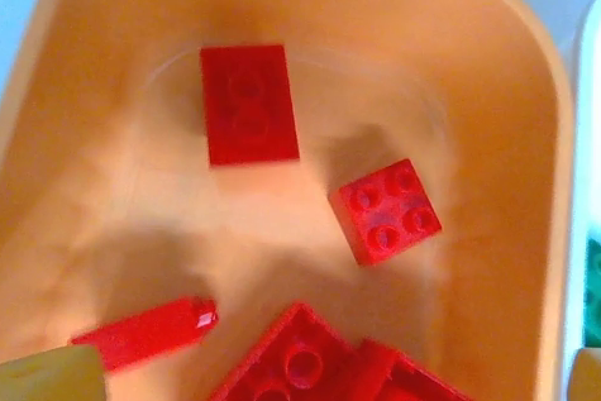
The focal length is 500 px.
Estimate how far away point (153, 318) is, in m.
0.157
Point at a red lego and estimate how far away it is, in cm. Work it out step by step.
Location: (252, 101)
Edge pixels: (241, 46), (254, 162)
Span in the image = sqrt((254 - 241)**2 + (162 - 46)**2) = 117 px
Actual span ~ 4.5 cm
Distance = focal length * actual span / span in the image = 500 * 4.5 / 117 = 19.2 cm
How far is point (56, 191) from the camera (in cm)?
15.5
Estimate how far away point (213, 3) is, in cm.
18.7
